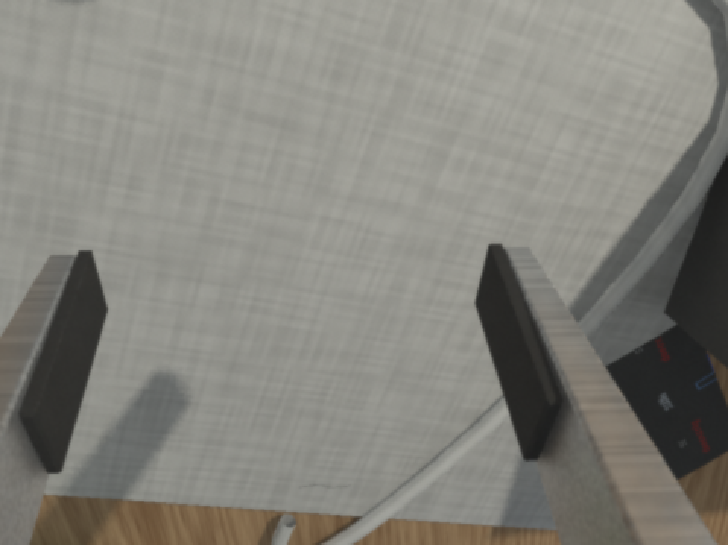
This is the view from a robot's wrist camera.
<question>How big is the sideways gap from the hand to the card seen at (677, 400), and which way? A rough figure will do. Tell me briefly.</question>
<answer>15 centimetres right or so.</answer>
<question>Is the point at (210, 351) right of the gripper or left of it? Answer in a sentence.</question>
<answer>The answer is left.</answer>
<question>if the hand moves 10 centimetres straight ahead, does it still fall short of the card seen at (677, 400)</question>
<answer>no</answer>
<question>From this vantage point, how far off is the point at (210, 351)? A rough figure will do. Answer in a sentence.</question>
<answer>That's 21 centimetres.</answer>
